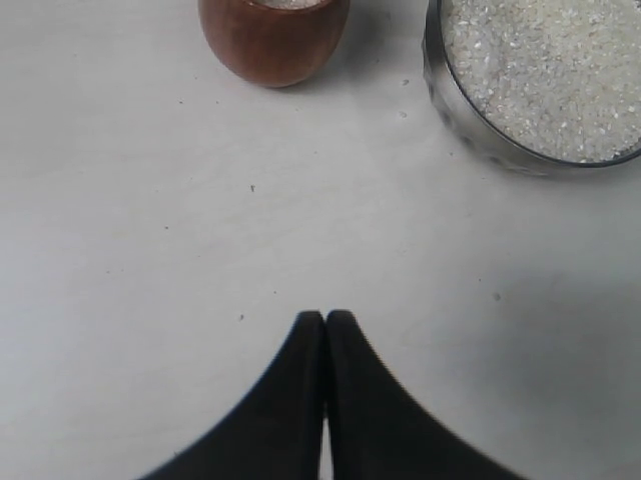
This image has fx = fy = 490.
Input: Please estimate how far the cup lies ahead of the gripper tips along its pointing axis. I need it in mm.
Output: 138
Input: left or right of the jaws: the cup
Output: left
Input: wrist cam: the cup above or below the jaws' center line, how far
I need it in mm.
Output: 69 up
